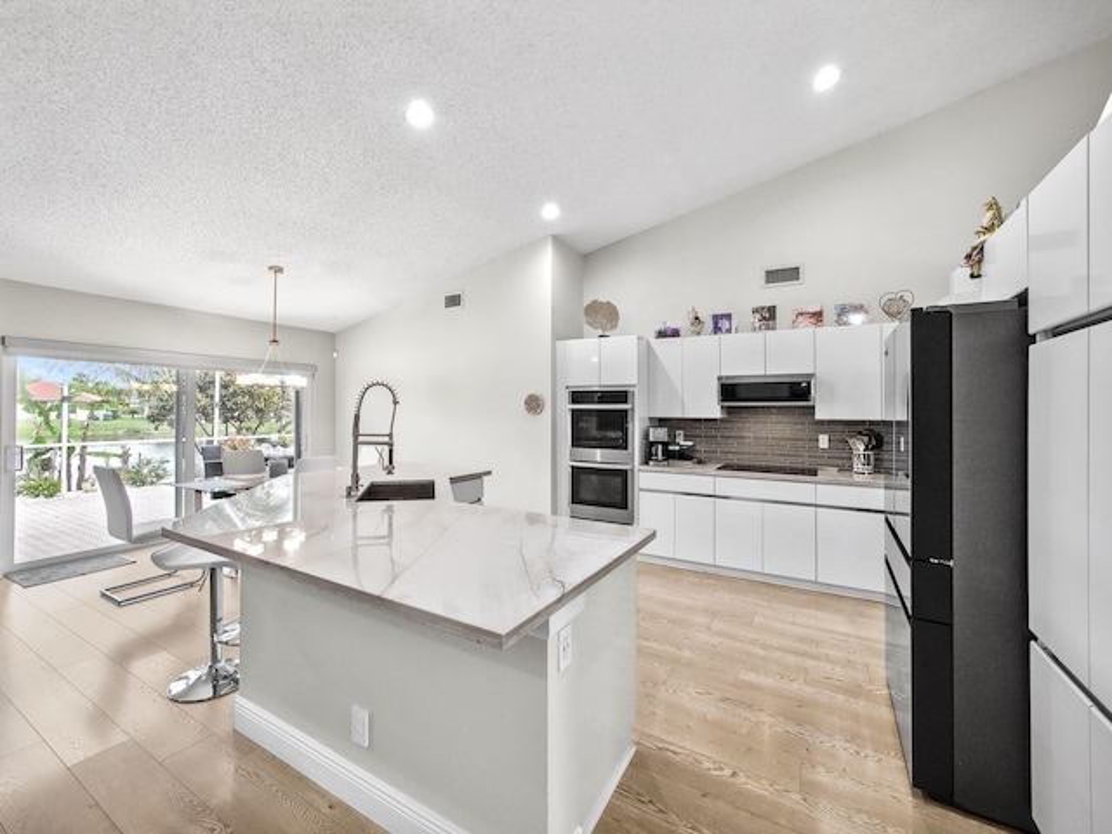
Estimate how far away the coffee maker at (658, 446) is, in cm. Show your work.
Endpoints: (657, 426), (657, 465)
True size ~ 36.0 cm
Size in pixels = 465 - 426 = 39 px
Focal length ~ 510 px
Depth = focal length * true size / size in pixels = 510 * 36.0 / 39 = 470.8 cm
